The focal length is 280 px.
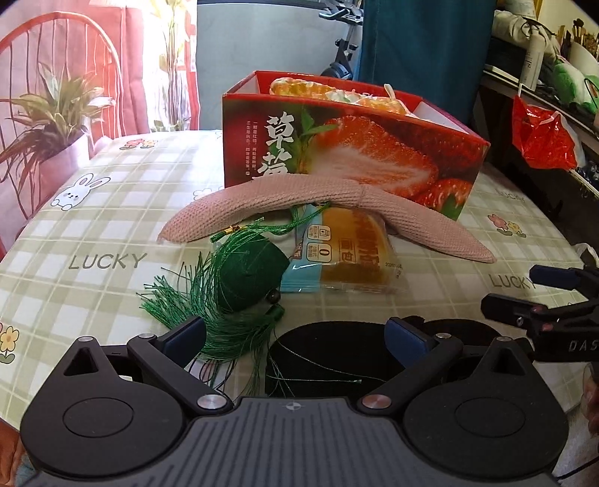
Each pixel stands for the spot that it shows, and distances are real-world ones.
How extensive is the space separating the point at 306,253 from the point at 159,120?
0.722 meters

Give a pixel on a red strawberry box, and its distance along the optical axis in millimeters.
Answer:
(348, 146), 271 millimeters

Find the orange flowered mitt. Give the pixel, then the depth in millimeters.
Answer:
(300,85), 328 millimeters

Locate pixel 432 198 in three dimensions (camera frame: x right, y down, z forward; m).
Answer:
(0.170, -0.068, 0.309)

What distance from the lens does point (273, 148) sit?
0.276m

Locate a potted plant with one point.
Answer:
(49,124)

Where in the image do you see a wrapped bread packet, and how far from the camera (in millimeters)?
[348, 251], 224 millimeters

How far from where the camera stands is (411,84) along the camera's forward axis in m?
0.469

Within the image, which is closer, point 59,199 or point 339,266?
point 339,266

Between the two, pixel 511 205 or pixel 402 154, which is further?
pixel 511 205

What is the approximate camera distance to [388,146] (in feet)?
0.880

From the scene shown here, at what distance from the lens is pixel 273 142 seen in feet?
0.891

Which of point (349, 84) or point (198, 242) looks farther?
point (349, 84)

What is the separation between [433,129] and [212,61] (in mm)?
1898

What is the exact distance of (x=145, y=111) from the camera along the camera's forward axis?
0.590m

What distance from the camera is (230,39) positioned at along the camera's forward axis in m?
1.458

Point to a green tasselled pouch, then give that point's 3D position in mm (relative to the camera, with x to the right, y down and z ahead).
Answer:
(243, 277), at (-35, 17, 195)

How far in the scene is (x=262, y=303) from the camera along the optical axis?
0.219 m

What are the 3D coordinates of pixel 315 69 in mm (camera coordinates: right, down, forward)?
(159, -1356, 1746)

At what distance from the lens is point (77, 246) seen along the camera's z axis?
0.242m

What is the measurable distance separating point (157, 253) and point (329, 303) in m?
0.169

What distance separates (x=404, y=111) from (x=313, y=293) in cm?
28.6
